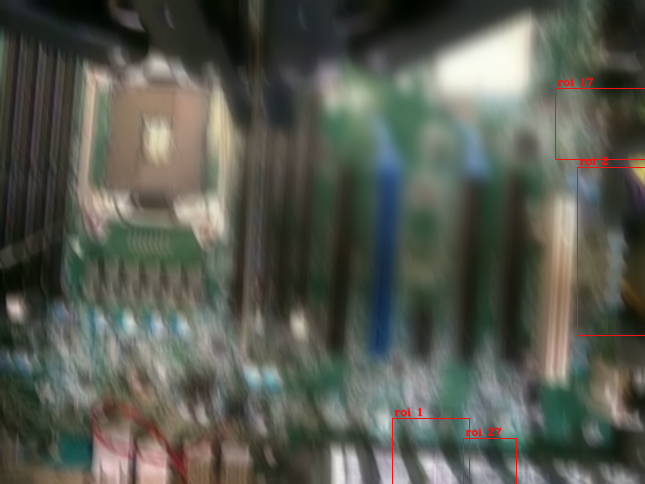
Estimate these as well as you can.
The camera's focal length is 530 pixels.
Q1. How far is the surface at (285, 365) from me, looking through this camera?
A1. 26.0 cm.

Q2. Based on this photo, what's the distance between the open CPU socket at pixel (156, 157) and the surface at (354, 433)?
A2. 16.9 cm.

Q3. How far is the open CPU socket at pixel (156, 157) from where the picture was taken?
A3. 26.6 cm.

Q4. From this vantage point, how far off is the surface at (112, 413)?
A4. 25.8 cm.

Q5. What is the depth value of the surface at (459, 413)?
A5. 25.7 cm.

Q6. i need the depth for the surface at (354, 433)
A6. 25.8 cm.

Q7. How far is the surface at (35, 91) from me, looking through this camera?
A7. 26.8 cm.

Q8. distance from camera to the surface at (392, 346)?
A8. 26.0 cm.

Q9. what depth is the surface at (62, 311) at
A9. 25.5 cm.

